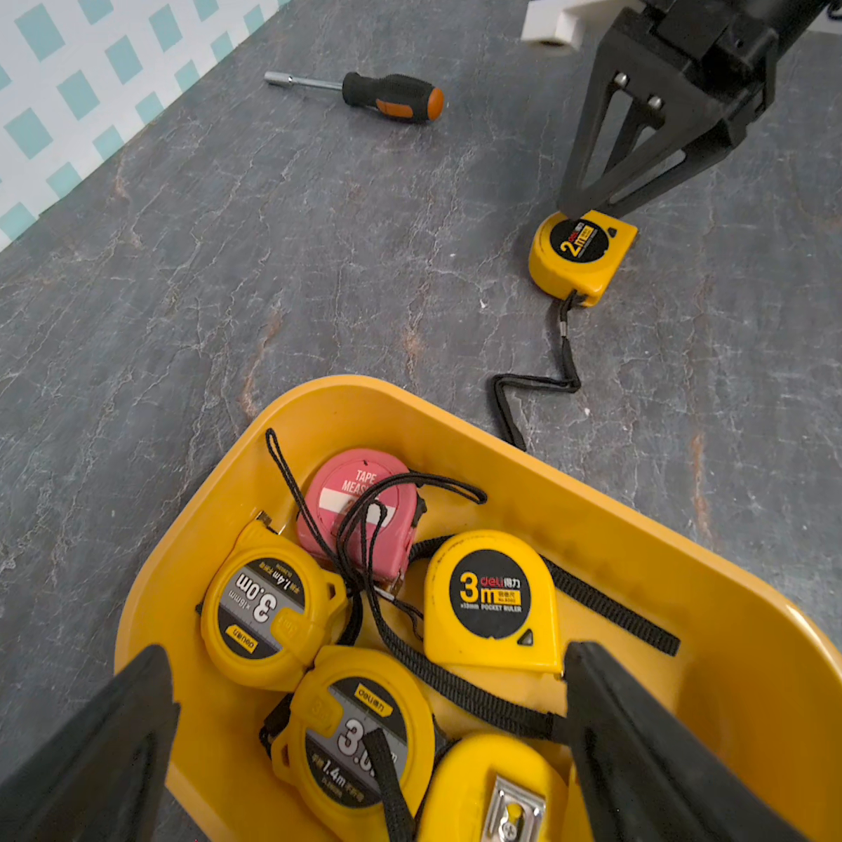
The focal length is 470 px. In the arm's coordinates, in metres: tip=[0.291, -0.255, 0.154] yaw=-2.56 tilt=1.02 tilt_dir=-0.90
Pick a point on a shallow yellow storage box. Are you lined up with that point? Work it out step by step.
Shallow yellow storage box: at (759, 685)
Spot straight below the gripper: (404, 691)
Offset right in the picture ≈ 0.131 m
Offset up in the picture ≈ 0.000 m
Picture right, in the arm's axes = (cos(yaw), sin(yaw)) = (cos(-2.56), sin(-2.56)) = (-0.836, -0.549)
Picture up, in the arm's axes = (-sin(yaw), cos(yaw)) = (0.549, -0.836)
Move = offset right × picture right + offset up × picture up = 0.131 × (-0.836, -0.549) + 0.000 × (0.549, -0.836) = (-0.110, -0.072) m
Goal = tip + move = (0.291, -0.255) + (-0.110, -0.072) = (0.181, -0.327) m
Distance to move = √((-0.110)² + (-0.072)²) = 0.131 m
Lined up (within 0.02 m)? 0.131 ≥ 0.02, so no
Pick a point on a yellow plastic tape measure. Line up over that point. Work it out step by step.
Yellow plastic tape measure: at (357, 697)
Spot straight below the gripper: (404, 691)
Offset right in the picture ≈ -0.018 m
Offset up in the picture ≈ -0.002 m
Picture right, in the arm's axes = (cos(yaw), sin(yaw)) = (cos(-2.56), sin(-2.56)) = (-0.836, -0.549)
Picture up, in the arm's axes = (-sin(yaw), cos(yaw)) = (0.549, -0.836)
Move = offset right × picture right + offset up × picture up = -0.018 × (-0.836, -0.549) + (-0.002) × (0.549, -0.836) = (0.014, 0.012) m
Goal = tip + move = (0.291, -0.255) + (0.014, 0.012) = (0.305, -0.243) m
Distance to move = √(0.014² + 0.012²) = 0.018 m
Lined up before the move (within 0.02 m)? 0.018 < 0.02, so yes
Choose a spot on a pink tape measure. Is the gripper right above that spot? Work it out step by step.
Pink tape measure: at (362, 466)
Spot straight below the gripper: (404, 691)
Offset right in the picture ≈ -0.017 m
Offset up in the picture ≈ 0.096 m
Picture right, in the arm's axes = (cos(yaw), sin(yaw)) = (cos(-2.56), sin(-2.56)) = (-0.836, -0.549)
Picture up, in the arm's axes = (-sin(yaw), cos(yaw)) = (0.549, -0.836)
Move = offset right × picture right + offset up × picture up = -0.017 × (-0.836, -0.549) + 0.096 × (0.549, -0.836) = (0.067, -0.071) m
Goal = tip + move = (0.291, -0.255) + (0.067, -0.071) = (0.358, -0.326) m
Distance to move = √(0.067² + (-0.071)²) = 0.098 m
Lined up (within 0.02 m)? 0.098 ≥ 0.02, so no
